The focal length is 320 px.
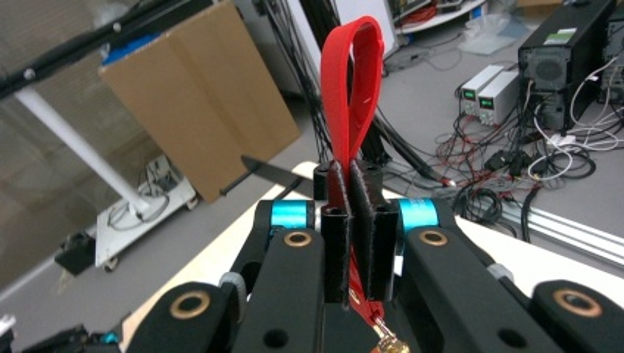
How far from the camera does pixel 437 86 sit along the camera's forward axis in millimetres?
1875

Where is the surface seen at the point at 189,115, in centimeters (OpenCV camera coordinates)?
(-65.2, -32.3, 170.1)

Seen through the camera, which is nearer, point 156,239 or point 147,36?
point 147,36

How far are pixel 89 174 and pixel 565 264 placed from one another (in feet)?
8.32

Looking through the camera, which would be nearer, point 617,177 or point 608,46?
point 617,177

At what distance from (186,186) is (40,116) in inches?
32.35

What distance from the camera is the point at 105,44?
1.60 meters

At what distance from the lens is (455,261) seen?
0.06 meters

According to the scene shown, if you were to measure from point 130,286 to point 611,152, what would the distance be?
84.51 inches

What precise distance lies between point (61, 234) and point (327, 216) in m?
2.72

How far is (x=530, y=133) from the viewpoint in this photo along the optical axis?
123.8 centimetres

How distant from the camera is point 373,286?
85 mm

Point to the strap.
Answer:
(352, 88)

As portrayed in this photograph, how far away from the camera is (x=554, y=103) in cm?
116.3

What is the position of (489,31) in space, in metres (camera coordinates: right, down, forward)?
(1.165, -0.948, 2.082)

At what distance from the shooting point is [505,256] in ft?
1.14

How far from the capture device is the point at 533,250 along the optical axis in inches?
13.45

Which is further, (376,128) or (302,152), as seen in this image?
(302,152)
